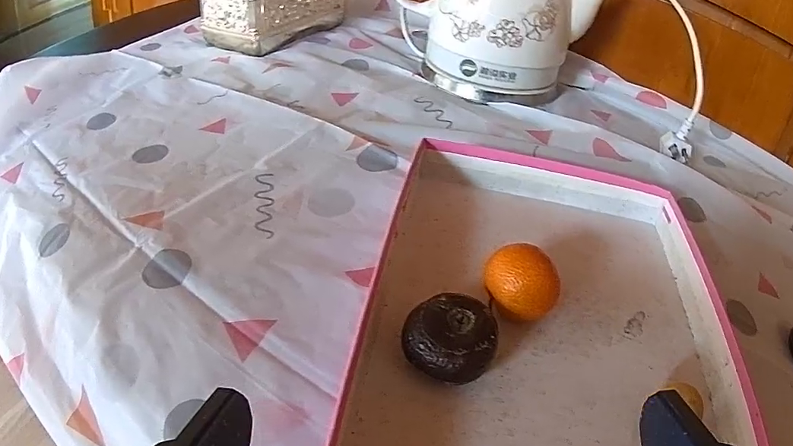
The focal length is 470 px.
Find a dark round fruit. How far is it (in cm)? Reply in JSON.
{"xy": [449, 336], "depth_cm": 19.5}
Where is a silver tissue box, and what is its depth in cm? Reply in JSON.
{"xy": [274, 1], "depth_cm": 45.0}
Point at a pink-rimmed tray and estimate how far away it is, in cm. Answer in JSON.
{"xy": [366, 326], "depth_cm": 19.3}
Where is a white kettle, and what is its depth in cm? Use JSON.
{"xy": [494, 22], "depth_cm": 39.2}
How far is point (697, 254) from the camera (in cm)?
26.2
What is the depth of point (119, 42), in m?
0.49
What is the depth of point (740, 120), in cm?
45.6
